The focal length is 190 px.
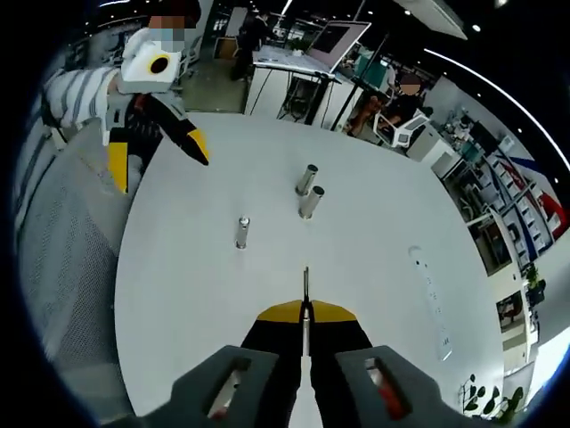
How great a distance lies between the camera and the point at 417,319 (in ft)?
0.929

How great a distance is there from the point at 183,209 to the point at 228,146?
0.192 metres

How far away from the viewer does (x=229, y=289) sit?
0.228 meters

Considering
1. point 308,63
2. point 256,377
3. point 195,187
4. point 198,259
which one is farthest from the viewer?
point 308,63

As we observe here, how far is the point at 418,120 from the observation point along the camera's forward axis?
1587 millimetres

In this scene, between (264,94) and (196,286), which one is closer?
(196,286)

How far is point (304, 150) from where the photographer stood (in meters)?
0.465

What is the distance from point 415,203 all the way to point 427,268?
0.771 feet

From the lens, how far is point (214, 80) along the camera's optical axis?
8.265ft

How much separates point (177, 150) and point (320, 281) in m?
0.389

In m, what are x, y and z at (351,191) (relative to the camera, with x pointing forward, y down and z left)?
(0.432, -0.065, -0.129)

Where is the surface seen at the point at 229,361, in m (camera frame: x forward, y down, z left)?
(0.047, 0.048, 0.023)

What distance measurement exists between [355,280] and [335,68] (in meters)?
0.599

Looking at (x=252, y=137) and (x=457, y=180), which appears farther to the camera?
(x=457, y=180)

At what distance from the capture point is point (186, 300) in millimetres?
197

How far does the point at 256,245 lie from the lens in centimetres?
27.8

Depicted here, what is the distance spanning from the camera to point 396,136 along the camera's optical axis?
181.1cm

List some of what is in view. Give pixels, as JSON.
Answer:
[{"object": "cotter pin", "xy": [304, 283]}]
